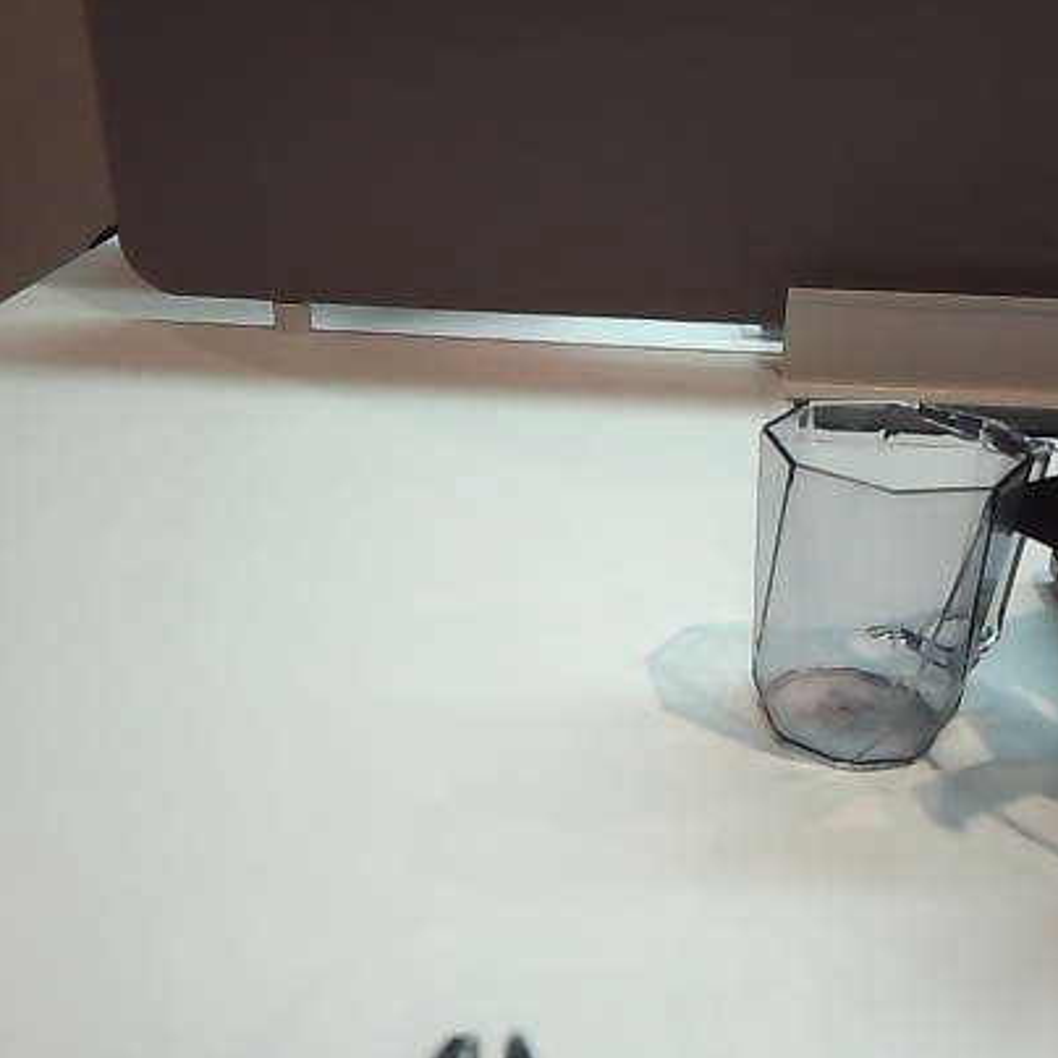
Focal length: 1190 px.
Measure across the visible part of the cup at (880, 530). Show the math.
Real size: about 12.1 cm
Opposite edges: (819, 754), (916, 403)
Size in the image = sqrt((916 - 819)^2 + (754 - 403)^2) = 364 px
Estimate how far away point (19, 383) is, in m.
0.682
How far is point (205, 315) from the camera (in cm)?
80.9
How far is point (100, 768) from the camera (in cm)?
37.6
